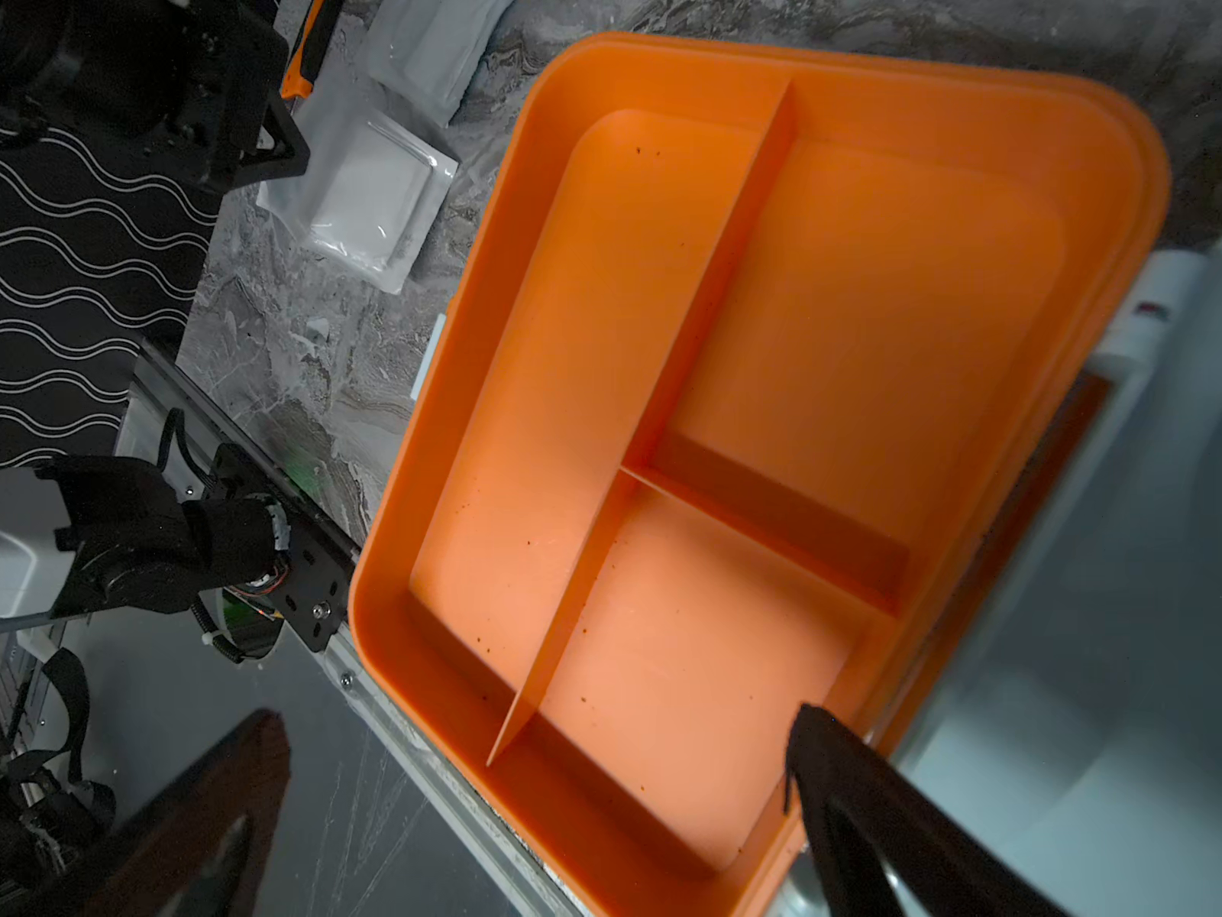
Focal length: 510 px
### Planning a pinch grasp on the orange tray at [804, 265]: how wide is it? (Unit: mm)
164 mm.

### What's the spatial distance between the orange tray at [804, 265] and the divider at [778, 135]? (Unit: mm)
34 mm.

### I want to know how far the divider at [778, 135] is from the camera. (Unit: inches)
5.6 in.

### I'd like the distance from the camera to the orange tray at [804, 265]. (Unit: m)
0.146 m.

